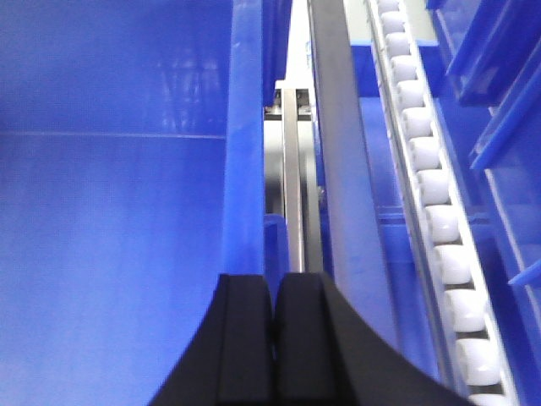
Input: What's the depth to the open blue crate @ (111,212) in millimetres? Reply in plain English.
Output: From the viewpoint of this photo, the open blue crate @ (111,212) is 334 millimetres away.
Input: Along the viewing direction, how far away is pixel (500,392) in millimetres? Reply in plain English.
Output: Relative to the camera, pixel (500,392) sits at a depth of 282 millimetres.
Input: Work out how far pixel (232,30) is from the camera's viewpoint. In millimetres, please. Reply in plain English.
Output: Pixel (232,30) sits 227 millimetres from the camera.
